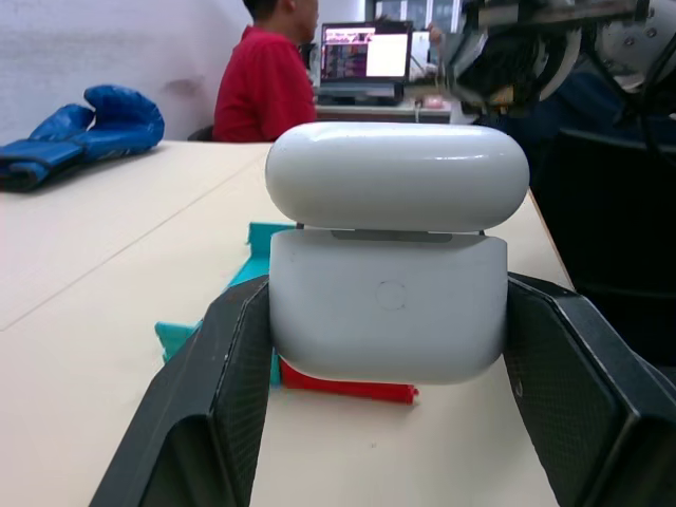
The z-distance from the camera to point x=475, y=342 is 8 centimetres.
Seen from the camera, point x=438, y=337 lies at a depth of 8 centimetres.
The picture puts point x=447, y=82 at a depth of 22 centimetres.
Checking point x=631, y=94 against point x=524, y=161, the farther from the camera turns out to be point x=631, y=94.
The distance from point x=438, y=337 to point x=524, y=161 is 4 centimetres.
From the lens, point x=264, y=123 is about 101 centimetres away.
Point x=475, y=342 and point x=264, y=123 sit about 101 centimetres from each other.
